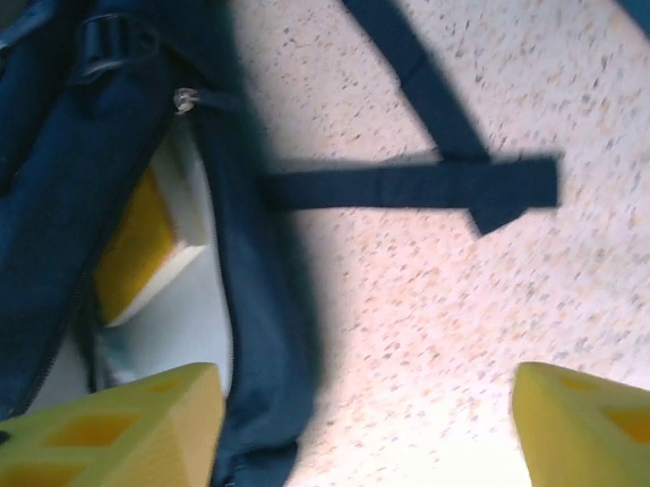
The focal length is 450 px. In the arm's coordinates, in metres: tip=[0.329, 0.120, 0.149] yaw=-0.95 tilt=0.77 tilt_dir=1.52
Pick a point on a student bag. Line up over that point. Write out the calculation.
Student bag: pixel (51, 135)
Spot straight below the gripper: (546, 290)
Offset right in the picture ≈ -0.193 m
Offset up in the picture ≈ 0.077 m
Picture right, in the arm's axes = (cos(yaw), sin(yaw)) = (cos(-0.95), sin(-0.95)) = (0.582, -0.813)
Picture up, in the arm's axes = (-sin(yaw), cos(yaw)) = (0.813, 0.582)
Move = offset right × picture right + offset up × picture up = -0.193 × (0.582, -0.813) + 0.077 × (0.813, 0.582) = (-0.050, 0.202) m
Target = tip + move = (0.329, 0.120) + (-0.050, 0.202) = (0.279, 0.322) m
Distance to move = √((-0.050)² + 0.202²) = 0.208 m
Lined up already (within 0.02 m)? 0.208 ≥ 0.02, so no
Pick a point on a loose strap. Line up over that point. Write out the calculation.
Loose strap: pixel (413, 185)
Spot straight below the gripper: (546, 290)
Offset right in the picture ≈ -0.067 m
Offset up in the picture ≈ 0.052 m
Picture right, in the arm's axes = (cos(yaw), sin(yaw)) = (cos(-0.95), sin(-0.95)) = (0.582, -0.813)
Picture up, in the arm's axes = (-sin(yaw), cos(yaw)) = (0.813, 0.582)
Move = offset right × picture right + offset up × picture up = -0.067 × (0.582, -0.813) + 0.052 × (0.813, 0.582) = (0.003, 0.085) m
Target = tip + move = (0.329, 0.120) + (0.003, 0.085) = (0.332, 0.205) m
Distance to move = √(0.003² + 0.085²) = 0.085 m
Lined up already (within 0.02 m)? 0.085 ≥ 0.02, so no
